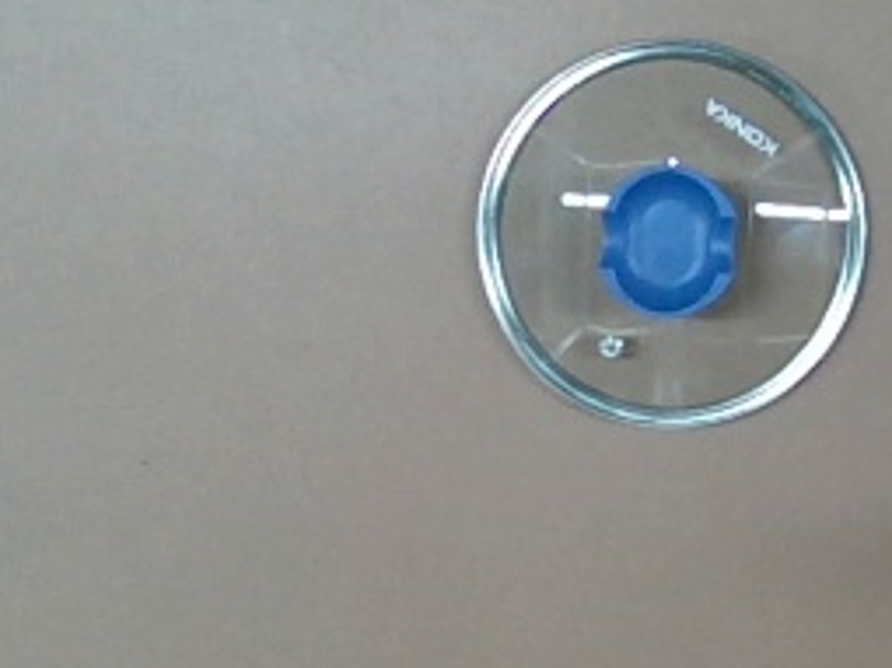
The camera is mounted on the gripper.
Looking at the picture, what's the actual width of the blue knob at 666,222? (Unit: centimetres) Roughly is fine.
Approximately 5 centimetres

